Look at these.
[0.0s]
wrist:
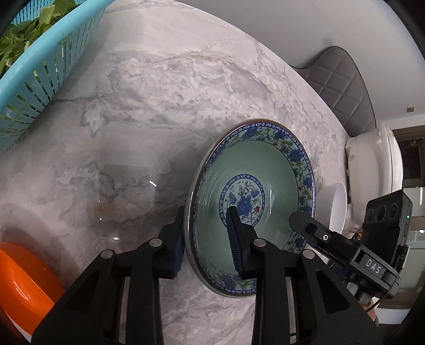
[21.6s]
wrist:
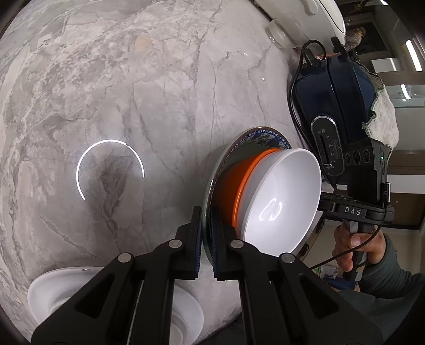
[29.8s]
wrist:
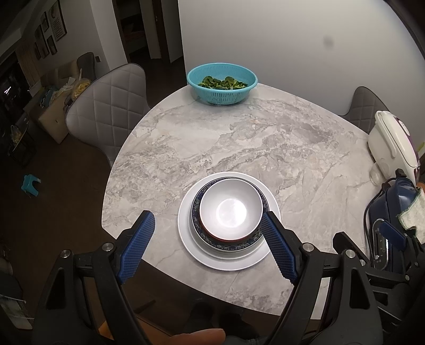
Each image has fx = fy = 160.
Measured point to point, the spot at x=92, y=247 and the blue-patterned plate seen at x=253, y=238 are 54.5 inches apart.
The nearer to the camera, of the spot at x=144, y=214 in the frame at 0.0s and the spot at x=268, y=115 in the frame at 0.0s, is the spot at x=144, y=214 in the frame at 0.0s.
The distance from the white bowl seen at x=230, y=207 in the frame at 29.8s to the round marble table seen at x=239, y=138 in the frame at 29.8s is 9.5 inches.
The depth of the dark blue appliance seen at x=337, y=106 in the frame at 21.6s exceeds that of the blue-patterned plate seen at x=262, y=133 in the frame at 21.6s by 2.2 inches.
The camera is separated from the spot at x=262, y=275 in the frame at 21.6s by 2.2 inches.
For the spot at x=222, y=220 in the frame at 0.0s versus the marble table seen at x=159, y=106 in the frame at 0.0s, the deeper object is the spot at x=222, y=220 in the frame at 0.0s.
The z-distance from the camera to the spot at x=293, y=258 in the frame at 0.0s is 2.6 inches.
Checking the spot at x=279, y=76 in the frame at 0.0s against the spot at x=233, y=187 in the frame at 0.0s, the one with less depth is the spot at x=233, y=187 in the frame at 0.0s.
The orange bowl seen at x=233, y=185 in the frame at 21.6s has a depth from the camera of 4.6 inches.
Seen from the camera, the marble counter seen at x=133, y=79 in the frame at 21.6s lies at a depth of 5.1 inches.
